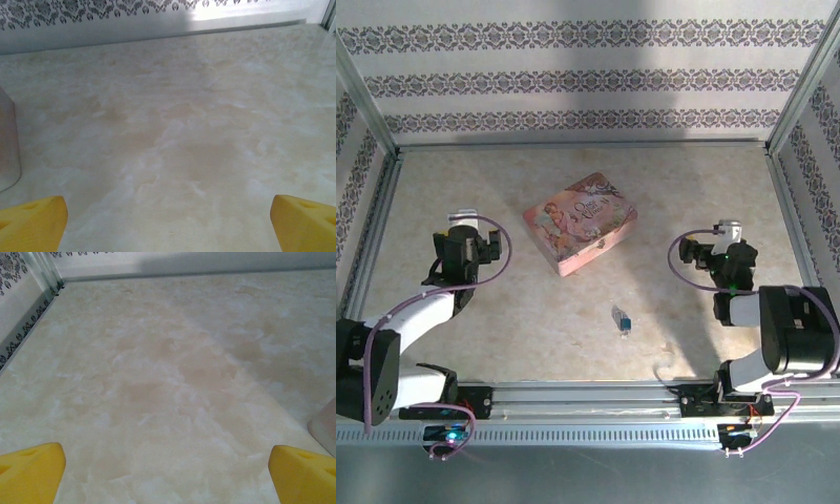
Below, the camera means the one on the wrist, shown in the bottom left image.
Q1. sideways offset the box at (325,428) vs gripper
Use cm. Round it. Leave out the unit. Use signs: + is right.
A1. 15

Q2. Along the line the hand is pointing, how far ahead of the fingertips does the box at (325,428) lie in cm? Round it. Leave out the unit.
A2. 8

